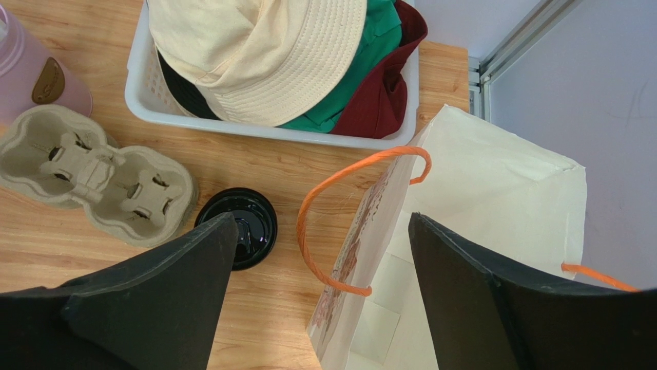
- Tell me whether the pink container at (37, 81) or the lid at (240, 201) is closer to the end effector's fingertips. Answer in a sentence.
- Between the lid at (240, 201) and the pink container, the end-of-arm tool is nearest to the lid.
